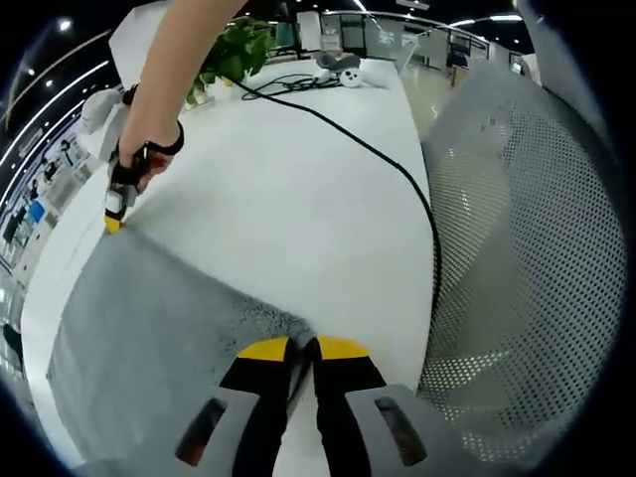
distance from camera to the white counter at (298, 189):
21.2 centimeters.
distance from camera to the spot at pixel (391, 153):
23.9 centimeters.
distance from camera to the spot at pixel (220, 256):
17.3 centimeters.
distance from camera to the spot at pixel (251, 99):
47.7 centimeters.
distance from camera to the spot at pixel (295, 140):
27.9 centimeters.
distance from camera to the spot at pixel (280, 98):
43.9 centimeters.
